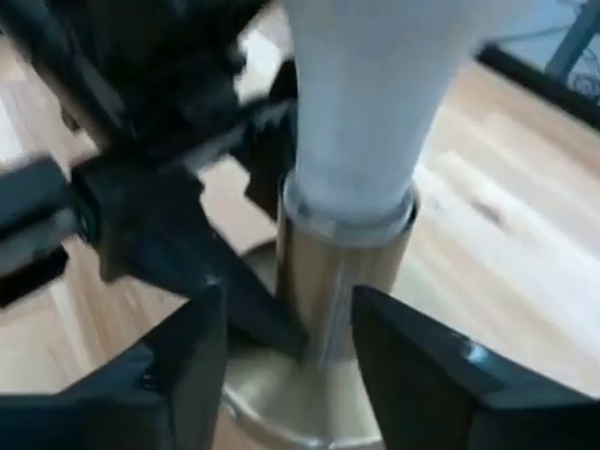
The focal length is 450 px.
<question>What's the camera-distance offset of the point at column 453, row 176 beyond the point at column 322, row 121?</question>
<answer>11.1 in</answer>
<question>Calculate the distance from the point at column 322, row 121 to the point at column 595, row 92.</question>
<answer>116.8 in</answer>
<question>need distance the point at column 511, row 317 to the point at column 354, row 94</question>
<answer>9.8 in</answer>
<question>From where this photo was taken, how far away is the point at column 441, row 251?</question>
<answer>13.0 in</answer>
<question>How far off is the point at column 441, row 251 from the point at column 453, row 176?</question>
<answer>3.7 in</answer>
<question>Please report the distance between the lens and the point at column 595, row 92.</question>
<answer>100.4 in</answer>
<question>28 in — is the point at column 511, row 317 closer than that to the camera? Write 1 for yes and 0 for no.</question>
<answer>1</answer>
